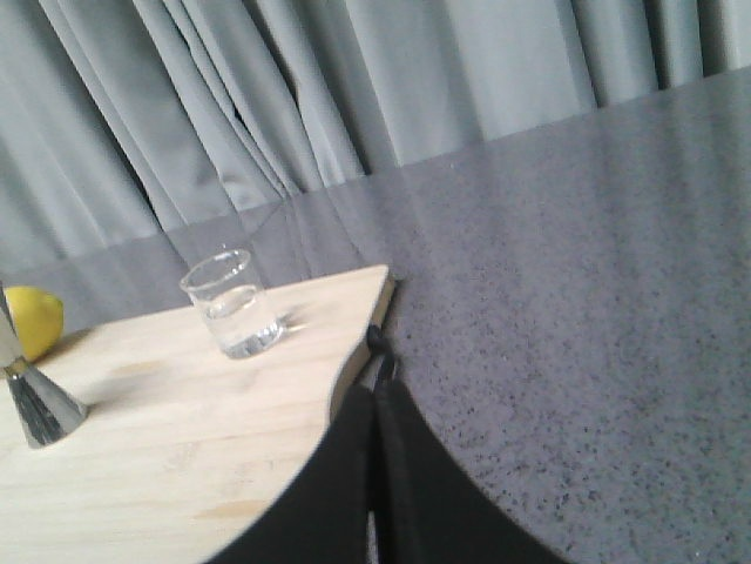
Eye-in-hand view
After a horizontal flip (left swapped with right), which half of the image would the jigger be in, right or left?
right
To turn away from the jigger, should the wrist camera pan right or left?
right
